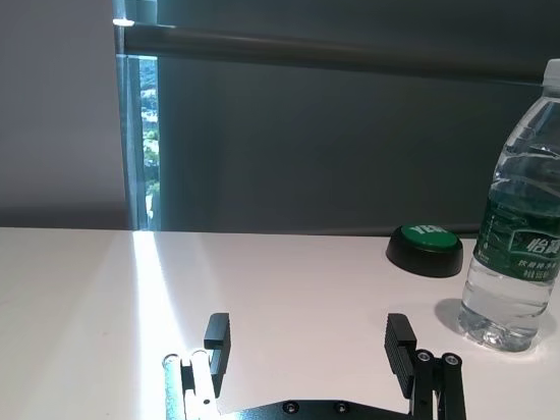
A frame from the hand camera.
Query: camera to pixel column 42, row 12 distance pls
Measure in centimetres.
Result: Roughly 44 cm
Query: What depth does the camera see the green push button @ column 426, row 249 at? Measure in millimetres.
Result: Roughly 437 mm
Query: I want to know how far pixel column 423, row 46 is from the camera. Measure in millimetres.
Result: Roughly 958 mm
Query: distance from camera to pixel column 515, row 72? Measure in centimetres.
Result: Roughly 79 cm
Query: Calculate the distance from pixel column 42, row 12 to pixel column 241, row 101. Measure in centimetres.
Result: Roughly 51 cm
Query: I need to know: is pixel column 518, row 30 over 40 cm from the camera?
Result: Yes
